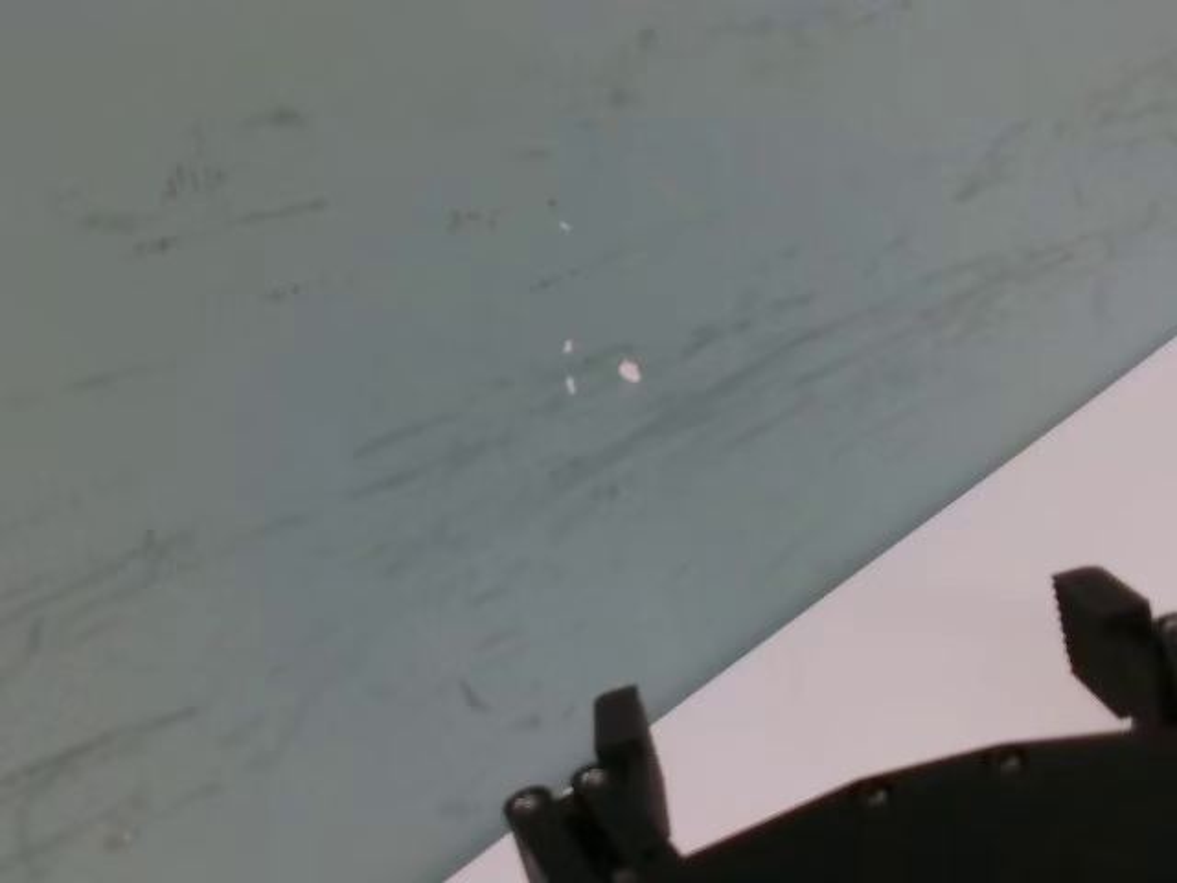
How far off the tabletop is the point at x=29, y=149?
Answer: About 24.8cm.
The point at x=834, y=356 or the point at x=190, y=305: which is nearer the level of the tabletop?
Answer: The point at x=834, y=356.
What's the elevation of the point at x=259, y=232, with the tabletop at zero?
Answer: About 21.0cm.
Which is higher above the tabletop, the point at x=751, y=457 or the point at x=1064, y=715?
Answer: The point at x=751, y=457.
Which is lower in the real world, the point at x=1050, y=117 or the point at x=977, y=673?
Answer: The point at x=977, y=673.
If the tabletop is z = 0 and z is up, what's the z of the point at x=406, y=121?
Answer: About 22.7cm.
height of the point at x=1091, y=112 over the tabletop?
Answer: About 13.3cm.
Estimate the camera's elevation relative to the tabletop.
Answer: About 20.5cm.
